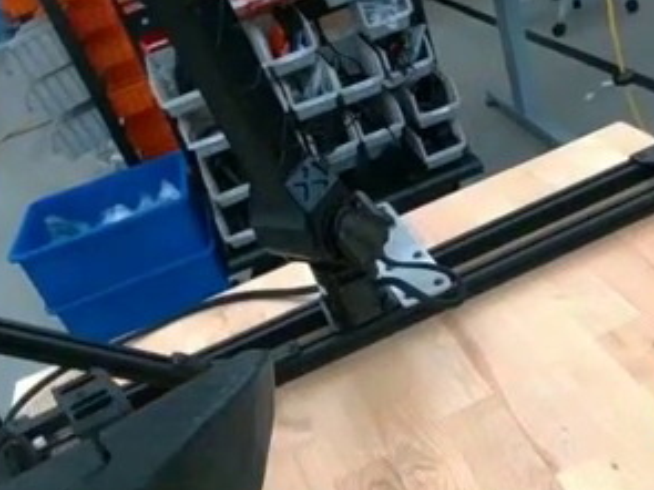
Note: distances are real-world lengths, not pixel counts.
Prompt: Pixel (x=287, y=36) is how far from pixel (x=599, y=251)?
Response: About 1.657 m.

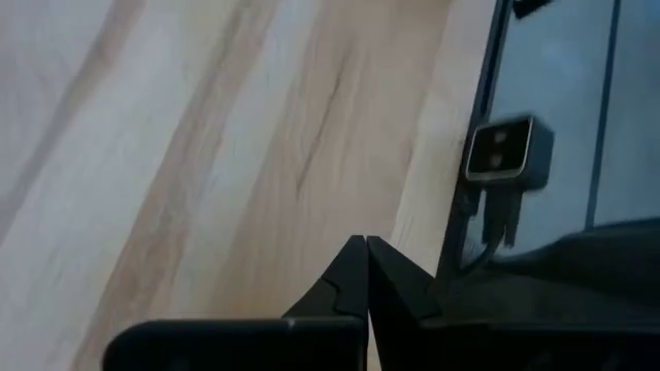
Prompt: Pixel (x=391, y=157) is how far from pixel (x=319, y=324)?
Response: About 0.198 m.

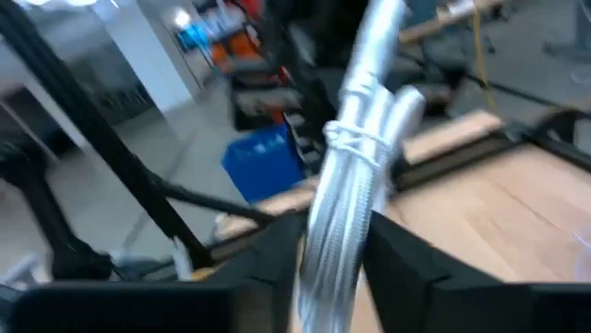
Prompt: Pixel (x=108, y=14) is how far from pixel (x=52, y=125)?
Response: About 1.923 m.

